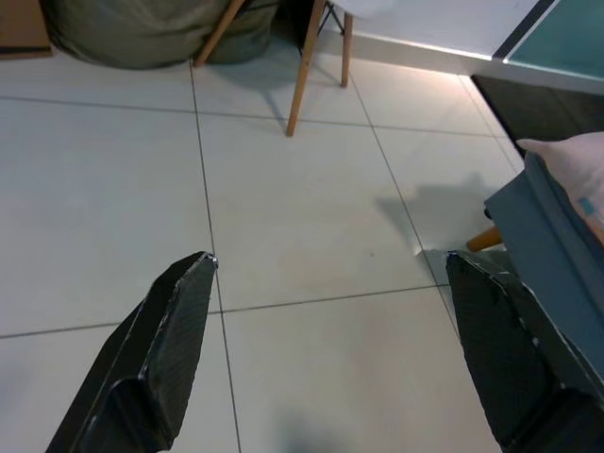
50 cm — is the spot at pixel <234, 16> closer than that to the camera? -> Nope.
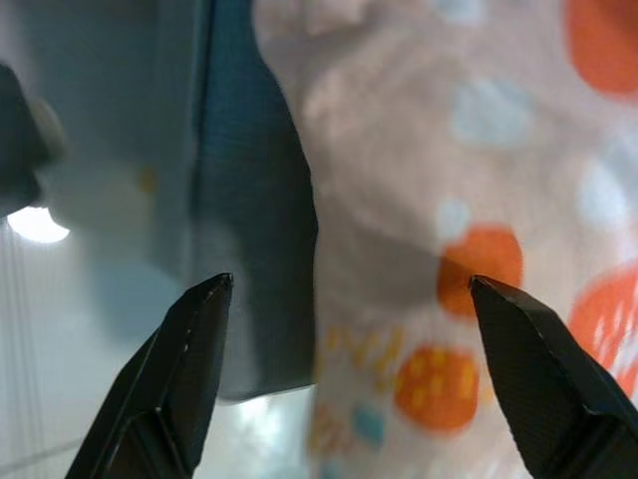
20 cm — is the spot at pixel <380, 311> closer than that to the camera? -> Yep.
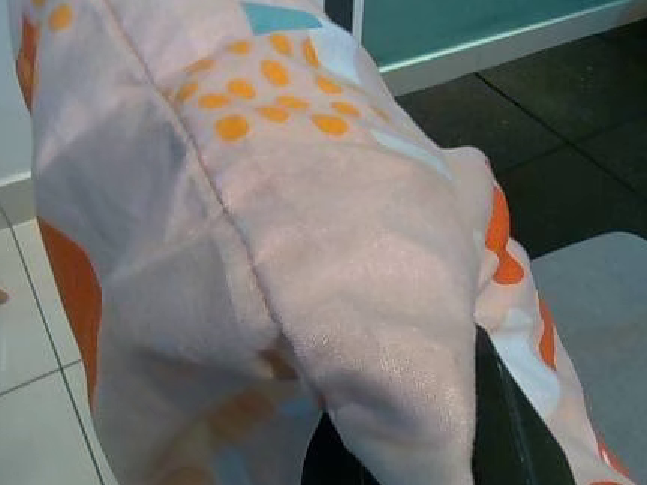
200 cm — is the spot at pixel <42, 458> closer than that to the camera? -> Yep.
